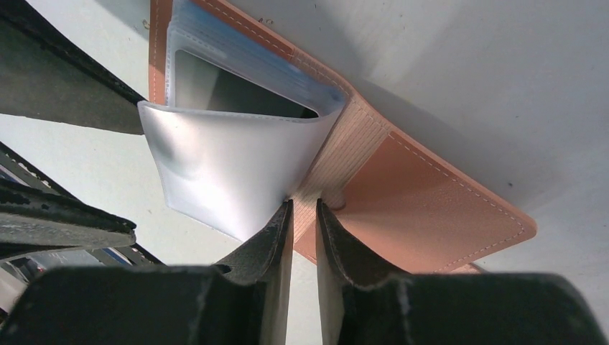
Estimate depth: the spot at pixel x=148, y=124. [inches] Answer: Approx. 4.5 inches.
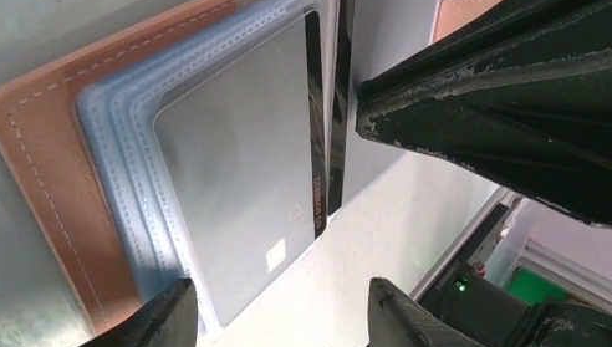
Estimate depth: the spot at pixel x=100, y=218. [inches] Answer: Approx. 4.6 inches.
